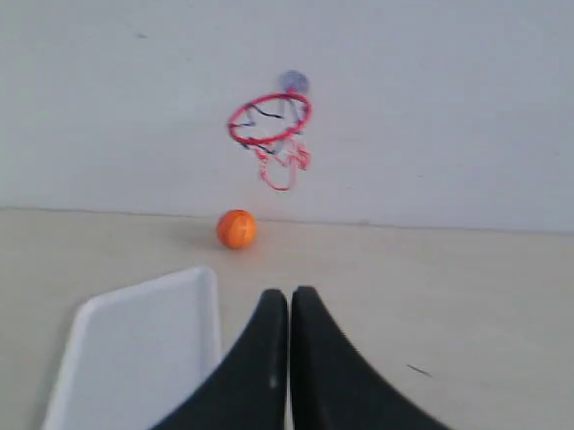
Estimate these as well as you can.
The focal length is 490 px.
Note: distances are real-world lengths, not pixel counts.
<question>Could you work out the distance between the spot at pixel x=32, y=296 and the spot at pixel x=198, y=108?</question>
<answer>38.1 centimetres</answer>
<question>Okay, how far behind the spot at pixel x=44, y=34 does the spot at pixel x=90, y=149 sit?</question>
<answer>11.1 centimetres</answer>
<question>What depth does the camera see the spot at pixel x=340, y=247 at?</question>
<answer>70.5 centimetres</answer>
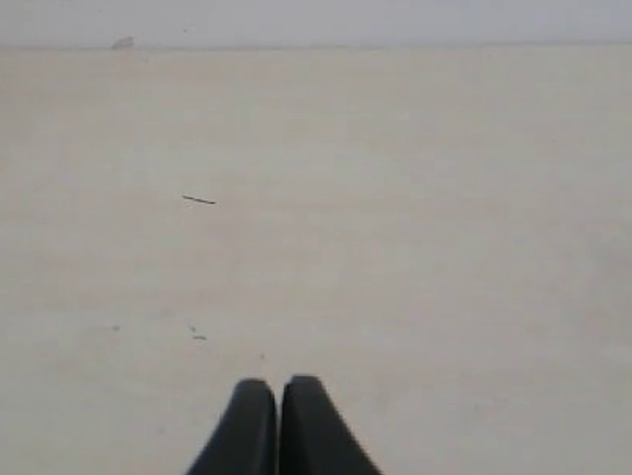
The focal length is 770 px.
<question>Could you work out the distance between the spot at pixel x=49, y=130 and the spot at pixel x=206, y=162?</question>
<answer>13.0 centimetres</answer>
<question>What depth does the camera see the spot at pixel x=49, y=130 at?</question>
<answer>56.2 centimetres</answer>
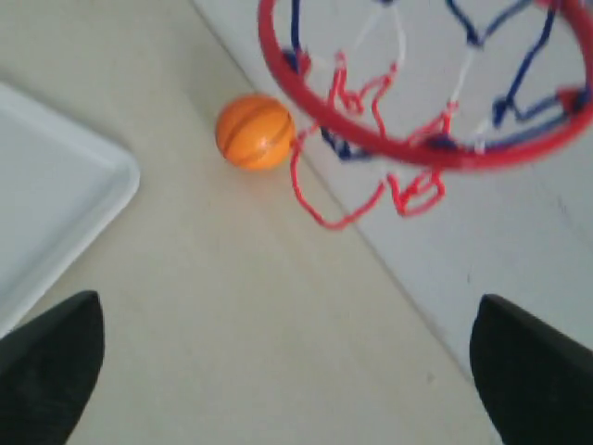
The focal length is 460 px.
<question>Could you work out the distance between the spot at pixel x=247, y=16 and the spot at pixel x=271, y=382?</question>
<answer>28.6 centimetres</answer>
<question>What depth does the camera see the spot at pixel x=297, y=346 at?</question>
<answer>29.5 centimetres</answer>
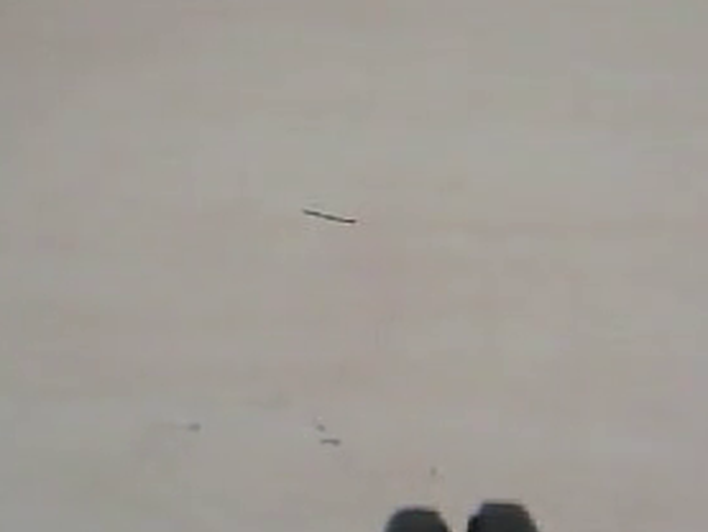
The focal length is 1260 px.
<question>Could you work out the distance between the spot at pixel x=302, y=333 and the spot at pixel x=244, y=303?</question>
<answer>3.0 centimetres</answer>
<question>What depth does the camera see the spot at pixel x=223, y=239 at?</question>
<answer>48.7 centimetres</answer>
